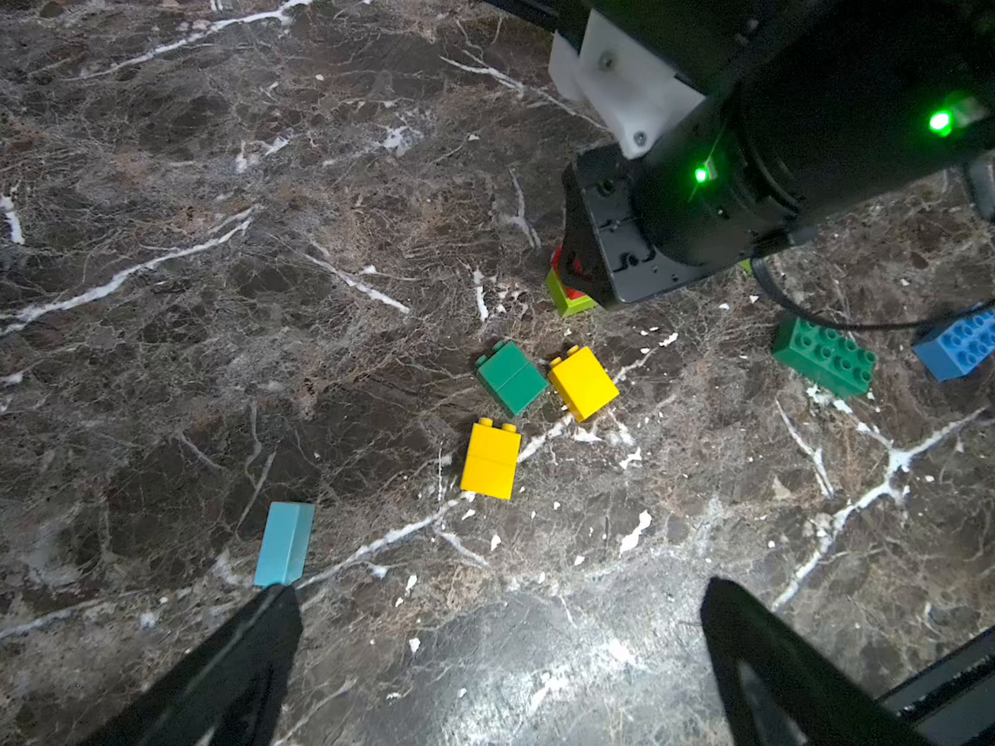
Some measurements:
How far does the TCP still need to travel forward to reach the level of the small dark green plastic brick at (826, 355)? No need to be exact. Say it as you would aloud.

Twenty-two centimetres.

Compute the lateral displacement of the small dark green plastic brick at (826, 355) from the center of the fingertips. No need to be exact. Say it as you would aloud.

Twenty-five centimetres to the right.

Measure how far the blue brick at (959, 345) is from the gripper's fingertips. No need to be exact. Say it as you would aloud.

Forty-three centimetres.

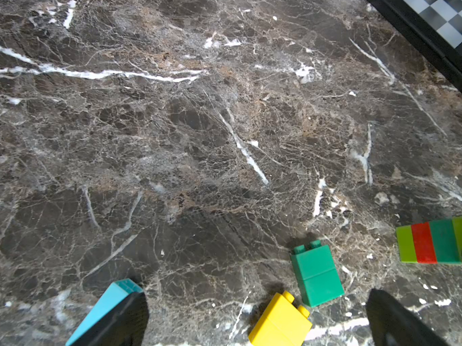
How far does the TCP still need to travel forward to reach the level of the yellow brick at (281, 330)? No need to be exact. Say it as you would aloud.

Four centimetres.

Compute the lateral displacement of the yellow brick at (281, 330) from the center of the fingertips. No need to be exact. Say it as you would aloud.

Two centimetres to the right.

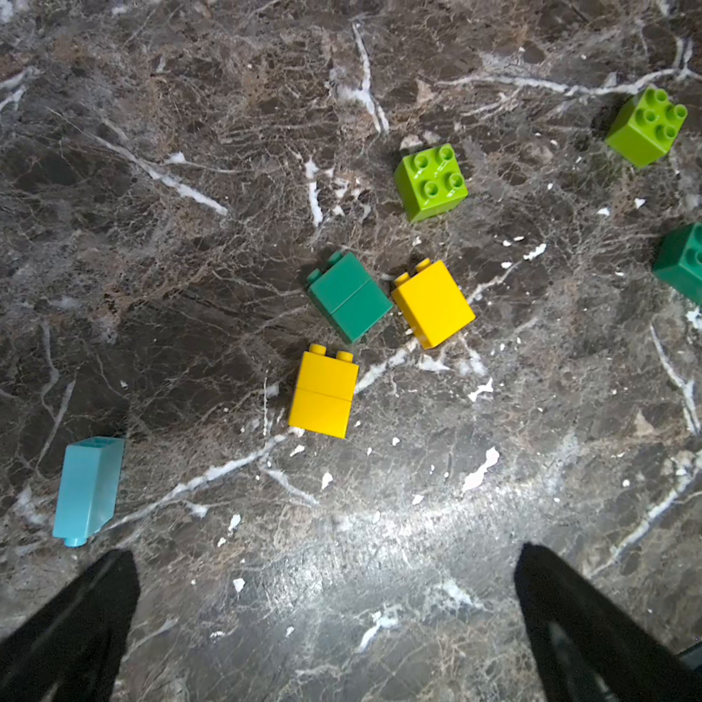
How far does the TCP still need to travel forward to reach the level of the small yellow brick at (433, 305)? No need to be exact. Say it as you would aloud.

Fifteen centimetres.

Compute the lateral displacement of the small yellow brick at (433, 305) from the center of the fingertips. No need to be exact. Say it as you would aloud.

Seven centimetres to the right.

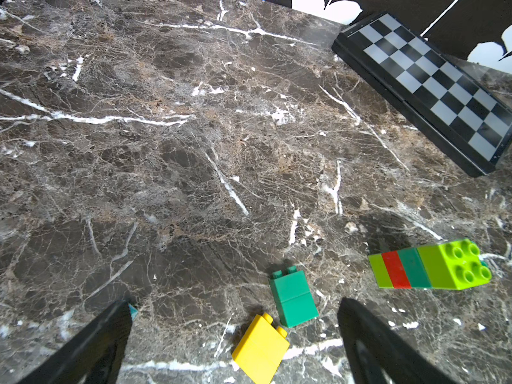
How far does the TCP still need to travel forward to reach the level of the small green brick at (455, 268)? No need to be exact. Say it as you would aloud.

Six centimetres.

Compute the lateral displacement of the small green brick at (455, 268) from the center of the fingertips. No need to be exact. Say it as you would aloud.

Seventeen centimetres to the right.

